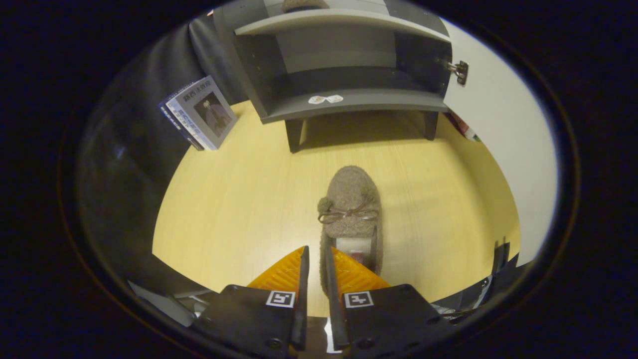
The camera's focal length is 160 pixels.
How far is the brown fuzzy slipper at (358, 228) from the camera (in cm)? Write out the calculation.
True span: about 7.5 cm
Edges: (322, 230), (381, 228)
Span in pixels = sqrt((381 - 322)^2 + (230 - 228)^2) = 59 px
Distance = focal length * true span / span in pixels = 160 * 7.5 / 59 = 20.3 cm
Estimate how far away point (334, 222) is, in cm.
20.1
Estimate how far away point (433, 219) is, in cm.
24.9
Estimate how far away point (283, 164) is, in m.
0.344
